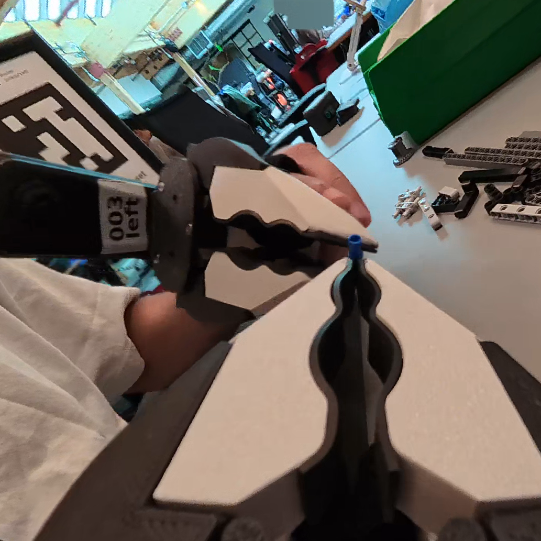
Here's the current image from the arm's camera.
Give me the range from the camera to point (x=340, y=230). In centimeters, please. Leave out the unit.
15.7
How much farther into the scene does point (x=385, y=6) lie than point (x=494, y=487) (centimeters)? Leave out the unit.
102.1
Which sits further from the lens, point (x=286, y=79) or point (x=140, y=132)?
point (x=286, y=79)
At what distance from the camera does point (x=189, y=532) appear (centimeters)? Leave out the unit.
6.1
